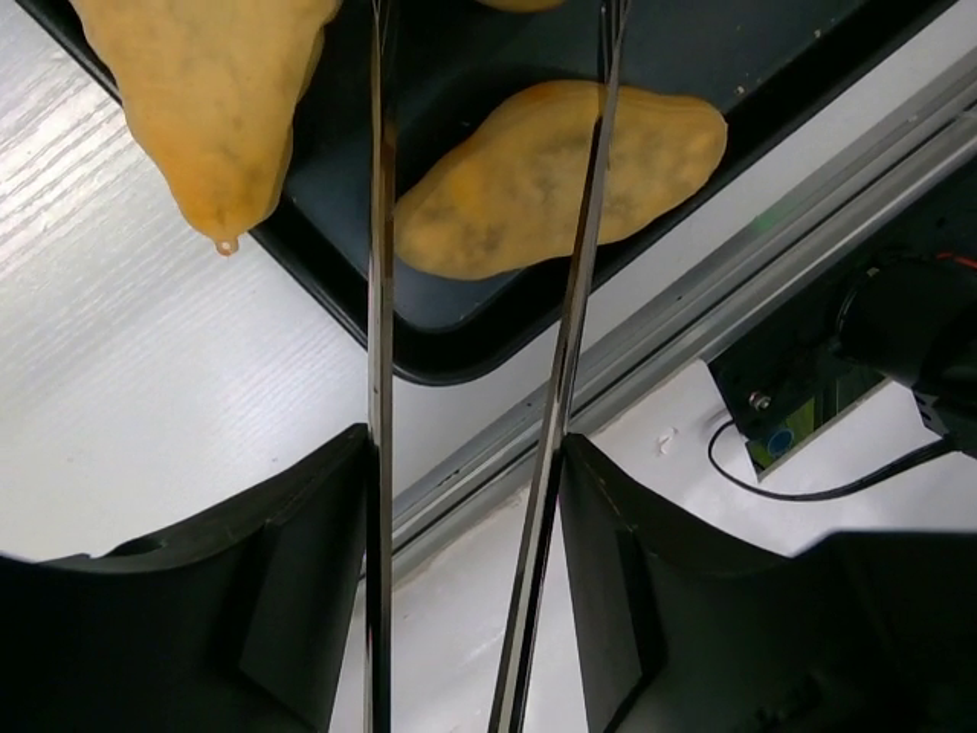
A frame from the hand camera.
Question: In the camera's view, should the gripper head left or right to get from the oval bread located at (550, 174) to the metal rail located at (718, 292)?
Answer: Right

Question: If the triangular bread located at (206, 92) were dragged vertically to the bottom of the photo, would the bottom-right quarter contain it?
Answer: No

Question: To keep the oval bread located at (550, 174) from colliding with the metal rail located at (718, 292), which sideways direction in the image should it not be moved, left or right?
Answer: Right

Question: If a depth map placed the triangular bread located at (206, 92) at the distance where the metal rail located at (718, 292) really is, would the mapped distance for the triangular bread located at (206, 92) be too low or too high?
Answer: Too high

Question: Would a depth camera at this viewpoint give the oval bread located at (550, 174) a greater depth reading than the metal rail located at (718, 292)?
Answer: No

